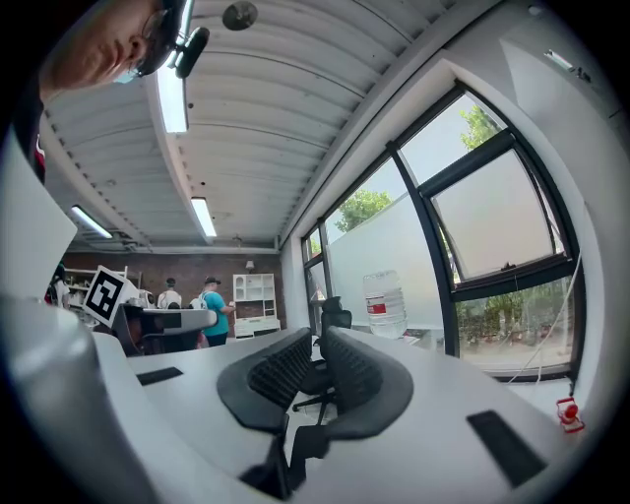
What is the distance between the camera and point (363,206)? Answer in a sentence.
Its depth is about 6.4 ft.
Tell me by how much point (308,284) is farther from the camera than point (211,188). Answer in a sentence.
Point (308,284) sits 4.9 ft further back.
Please estimate how far point (218,246) lies from point (363,206). Tell me briefly.
Straight line: 13.6 ft.
Is point (424,186) nearer than 3 ft to the camera or not? (yes/no)
No
Point (218,246) or point (430,175): which one is farther away from the camera? Tell me briefly.
Point (218,246), I'd say.
